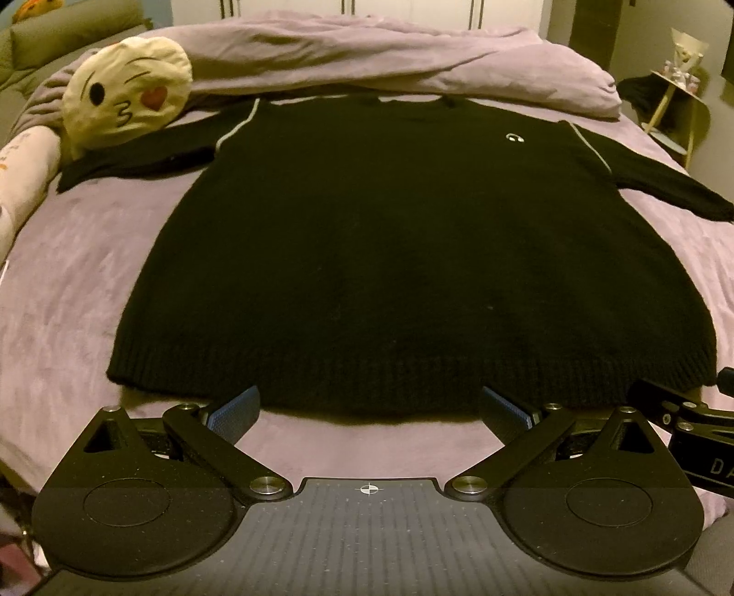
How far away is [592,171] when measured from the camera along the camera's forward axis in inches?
16.91

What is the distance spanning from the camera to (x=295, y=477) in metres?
0.192

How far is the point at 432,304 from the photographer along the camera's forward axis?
26.1 centimetres

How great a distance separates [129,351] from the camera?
8.48 inches

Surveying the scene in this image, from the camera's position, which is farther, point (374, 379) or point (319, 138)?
point (319, 138)

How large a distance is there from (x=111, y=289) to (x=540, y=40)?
4.358 feet

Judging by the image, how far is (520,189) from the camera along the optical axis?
0.376 meters

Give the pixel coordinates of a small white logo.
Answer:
(515, 138)

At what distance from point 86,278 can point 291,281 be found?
0.264 metres

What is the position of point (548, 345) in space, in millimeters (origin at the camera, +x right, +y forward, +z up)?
(138, 237, -33)

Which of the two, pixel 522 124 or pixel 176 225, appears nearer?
pixel 176 225

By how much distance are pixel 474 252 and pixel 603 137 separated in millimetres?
524

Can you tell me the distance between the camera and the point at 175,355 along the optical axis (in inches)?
8.84

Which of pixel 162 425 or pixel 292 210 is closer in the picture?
pixel 162 425

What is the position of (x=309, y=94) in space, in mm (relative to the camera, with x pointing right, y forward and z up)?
(-137, 648, 465)

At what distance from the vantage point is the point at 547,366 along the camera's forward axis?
22.8 cm

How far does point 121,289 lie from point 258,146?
273mm

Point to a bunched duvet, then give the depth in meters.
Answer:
(367,59), 0.609 meters

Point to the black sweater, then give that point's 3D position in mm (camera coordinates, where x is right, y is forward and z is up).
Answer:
(390, 256), at (17, 289, 39)

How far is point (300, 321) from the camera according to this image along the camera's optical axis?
0.248 metres

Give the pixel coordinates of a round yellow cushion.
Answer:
(127, 88)
